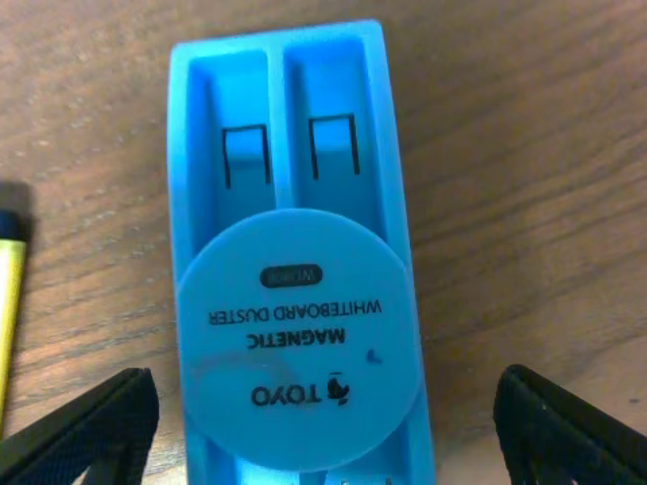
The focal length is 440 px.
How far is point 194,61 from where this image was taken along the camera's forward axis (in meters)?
0.104

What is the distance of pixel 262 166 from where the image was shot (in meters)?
0.107

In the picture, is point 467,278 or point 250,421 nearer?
point 250,421

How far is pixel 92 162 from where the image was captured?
0.123m

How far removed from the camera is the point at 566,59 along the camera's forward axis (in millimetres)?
120

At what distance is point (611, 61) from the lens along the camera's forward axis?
12.0cm

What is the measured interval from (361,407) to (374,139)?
5.7cm

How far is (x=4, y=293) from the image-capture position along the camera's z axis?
11.3 centimetres

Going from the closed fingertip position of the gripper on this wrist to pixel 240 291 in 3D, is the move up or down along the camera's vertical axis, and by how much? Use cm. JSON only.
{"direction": "up", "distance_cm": 2.4}

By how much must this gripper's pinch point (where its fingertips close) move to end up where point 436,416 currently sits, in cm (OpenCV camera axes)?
(3.0, 1.1, 1.9)

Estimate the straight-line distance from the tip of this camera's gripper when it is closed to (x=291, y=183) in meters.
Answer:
0.048

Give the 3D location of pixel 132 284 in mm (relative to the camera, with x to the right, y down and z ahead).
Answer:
(-52, 12, 120)

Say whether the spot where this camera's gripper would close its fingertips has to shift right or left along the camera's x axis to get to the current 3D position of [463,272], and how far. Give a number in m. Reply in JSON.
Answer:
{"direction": "right", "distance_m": 0.037}

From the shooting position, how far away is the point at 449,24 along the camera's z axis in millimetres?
122

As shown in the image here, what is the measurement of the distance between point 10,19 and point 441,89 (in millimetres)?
128

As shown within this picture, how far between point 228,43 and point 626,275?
118mm

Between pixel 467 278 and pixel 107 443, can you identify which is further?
pixel 467 278

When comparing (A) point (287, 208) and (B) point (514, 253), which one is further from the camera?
(B) point (514, 253)

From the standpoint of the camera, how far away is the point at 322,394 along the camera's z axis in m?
0.087

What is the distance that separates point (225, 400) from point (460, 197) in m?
0.078

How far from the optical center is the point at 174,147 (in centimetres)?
9.8

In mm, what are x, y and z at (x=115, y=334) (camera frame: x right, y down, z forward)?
(-57, 25, 119)

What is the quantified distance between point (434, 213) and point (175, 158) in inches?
2.64

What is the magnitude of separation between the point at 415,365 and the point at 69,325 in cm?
9.4

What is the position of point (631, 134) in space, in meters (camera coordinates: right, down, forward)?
(0.084, -0.030, 0.118)
